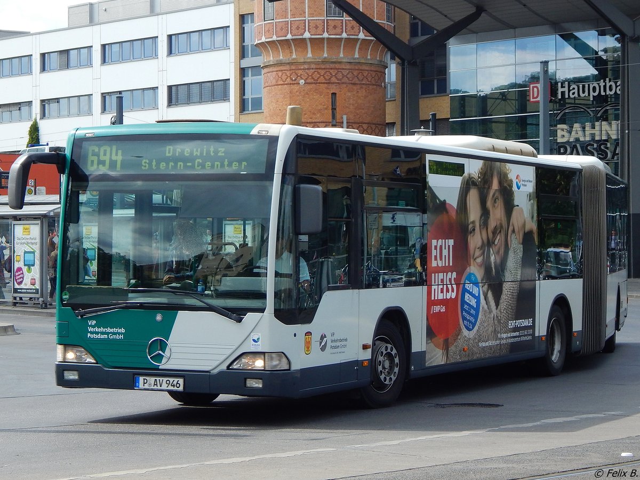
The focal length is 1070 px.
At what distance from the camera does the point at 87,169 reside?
32.3ft

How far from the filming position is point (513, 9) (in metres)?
41.3

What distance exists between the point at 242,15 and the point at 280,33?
13228mm

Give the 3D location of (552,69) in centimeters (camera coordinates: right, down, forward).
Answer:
(940, -690, 4309)

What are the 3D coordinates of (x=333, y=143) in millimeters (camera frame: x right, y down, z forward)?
(128, -914, 10070)

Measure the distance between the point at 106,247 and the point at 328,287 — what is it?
6.76 feet

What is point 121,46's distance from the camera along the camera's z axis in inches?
2675

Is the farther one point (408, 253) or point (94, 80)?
point (94, 80)

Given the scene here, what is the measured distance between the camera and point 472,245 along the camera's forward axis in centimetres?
1245

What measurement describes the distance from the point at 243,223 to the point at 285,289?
685mm

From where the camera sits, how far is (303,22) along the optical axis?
48.3m

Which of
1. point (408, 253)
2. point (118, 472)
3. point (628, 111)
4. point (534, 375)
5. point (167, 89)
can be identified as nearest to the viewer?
point (118, 472)

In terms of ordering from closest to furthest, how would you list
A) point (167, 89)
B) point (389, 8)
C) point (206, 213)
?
point (206, 213) → point (389, 8) → point (167, 89)

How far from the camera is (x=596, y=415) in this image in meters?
10.5

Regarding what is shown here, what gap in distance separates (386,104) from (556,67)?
13520 millimetres

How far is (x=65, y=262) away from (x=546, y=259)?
7158mm

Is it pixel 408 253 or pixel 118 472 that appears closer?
pixel 118 472

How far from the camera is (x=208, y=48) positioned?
208 ft

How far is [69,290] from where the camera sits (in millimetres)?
9859

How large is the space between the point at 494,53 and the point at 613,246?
95.2 ft

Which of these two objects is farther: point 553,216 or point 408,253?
point 553,216

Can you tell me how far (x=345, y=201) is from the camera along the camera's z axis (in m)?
10.2

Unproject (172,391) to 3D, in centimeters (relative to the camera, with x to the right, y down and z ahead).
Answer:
(-132, 136, 954)
